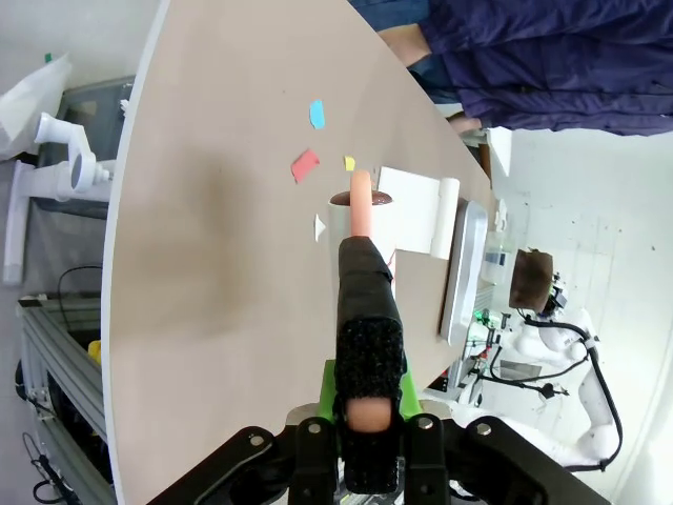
Input: Of pixel 37,48 and pixel 208,412, which sits deeper in the scene?
Output: Pixel 37,48
Input: Estimate the distance between the camera and pixel 24,322.
Output: Roughly 0.660 m
Input: How far does the camera sit from pixel 129,263?
Output: Roughly 0.217 m
Input: What is the direct line distance between pixel 129,263 and pixel 475,344?
Output: Roughly 2.188 m
Input: Looking at this photo, what's the depth of pixel 462,199?
Output: Roughly 0.887 m
Input: Which is nearer to the camera, would you say: pixel 475,344 or pixel 408,26?
Output: Pixel 408,26
Input: Let me check the distance from pixel 37,48 to pixel 462,199.
Output: Roughly 1.164 m
